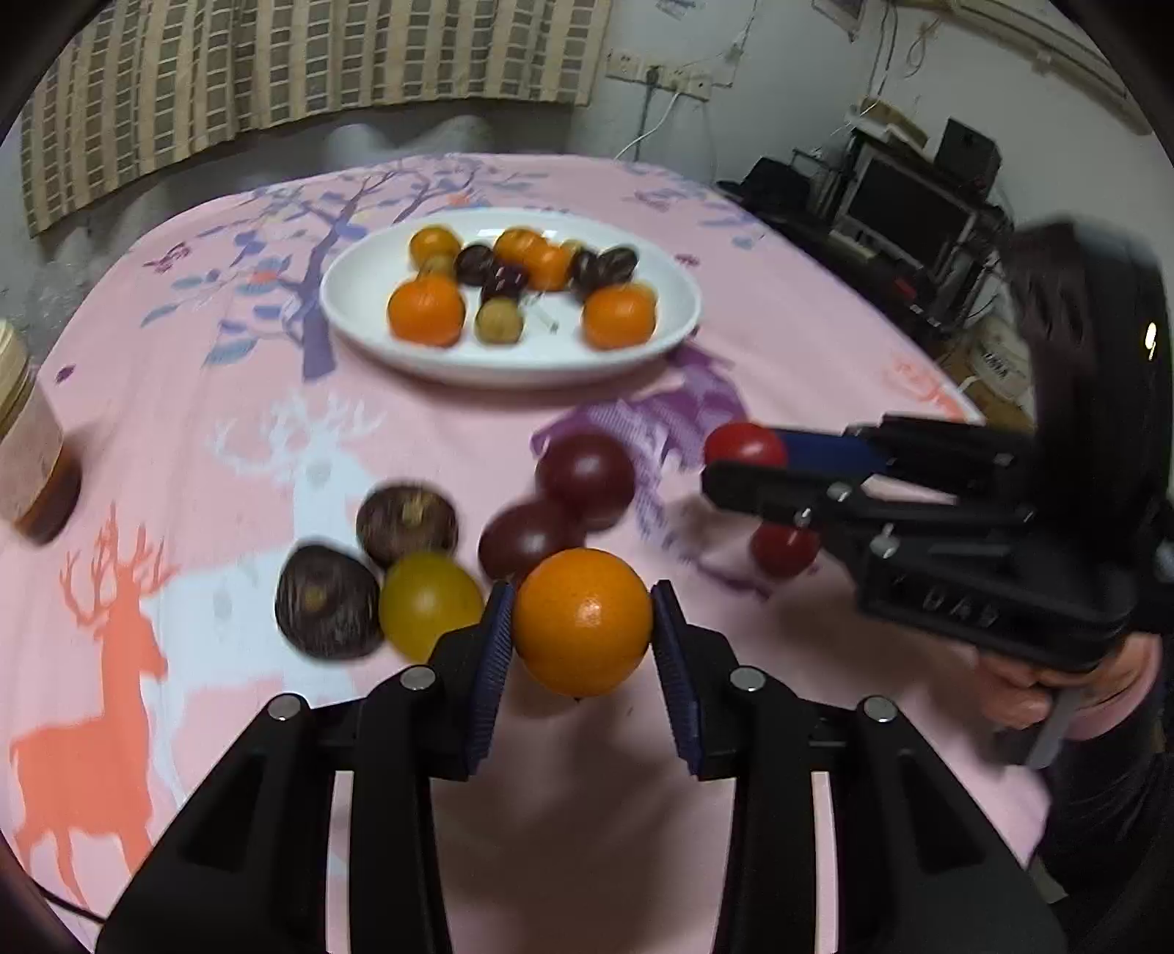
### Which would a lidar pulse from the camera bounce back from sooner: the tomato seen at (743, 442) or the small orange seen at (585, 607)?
The small orange.

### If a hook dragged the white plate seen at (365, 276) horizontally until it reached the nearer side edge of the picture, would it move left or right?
Left.

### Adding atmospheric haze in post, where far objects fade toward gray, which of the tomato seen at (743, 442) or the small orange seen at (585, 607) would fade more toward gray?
The tomato.

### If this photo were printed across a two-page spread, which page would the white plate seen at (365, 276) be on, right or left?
Left.

